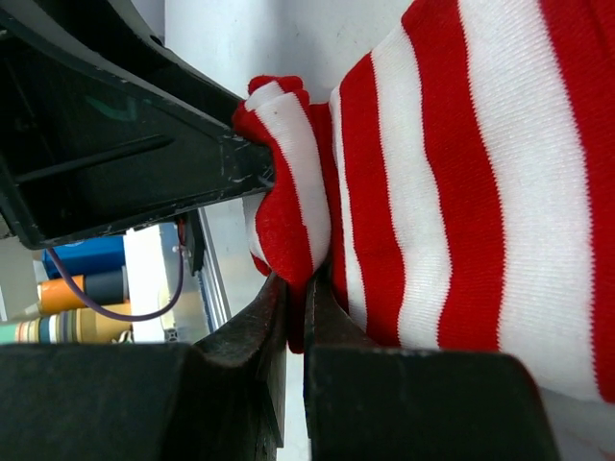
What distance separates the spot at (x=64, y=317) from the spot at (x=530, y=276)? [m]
The actual distance between the spot at (x=64, y=317) and the spot at (x=530, y=276) is close to 2.570 meters.
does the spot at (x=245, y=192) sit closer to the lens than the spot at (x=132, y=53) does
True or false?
true
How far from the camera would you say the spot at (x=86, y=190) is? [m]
Judging by eye, the spot at (x=86, y=190) is 0.129 meters from the camera.
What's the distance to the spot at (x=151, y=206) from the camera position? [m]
The picture puts the spot at (x=151, y=206) at a depth of 0.127 meters.
